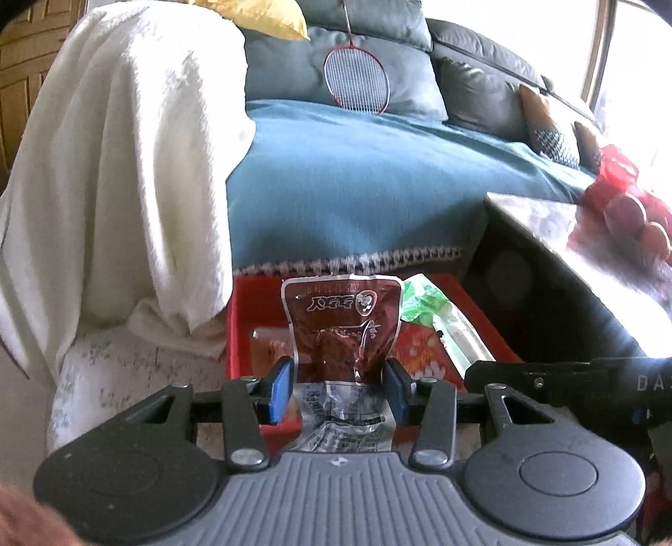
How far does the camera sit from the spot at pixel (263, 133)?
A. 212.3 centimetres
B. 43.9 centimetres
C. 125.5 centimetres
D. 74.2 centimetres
B
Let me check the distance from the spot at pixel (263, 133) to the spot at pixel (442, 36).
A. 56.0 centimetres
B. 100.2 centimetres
B
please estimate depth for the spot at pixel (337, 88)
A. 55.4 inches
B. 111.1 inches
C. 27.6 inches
C
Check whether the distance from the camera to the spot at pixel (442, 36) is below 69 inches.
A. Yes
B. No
A
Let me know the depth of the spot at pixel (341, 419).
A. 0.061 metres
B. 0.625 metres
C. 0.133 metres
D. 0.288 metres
C
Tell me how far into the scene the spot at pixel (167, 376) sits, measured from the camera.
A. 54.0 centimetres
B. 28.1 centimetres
B
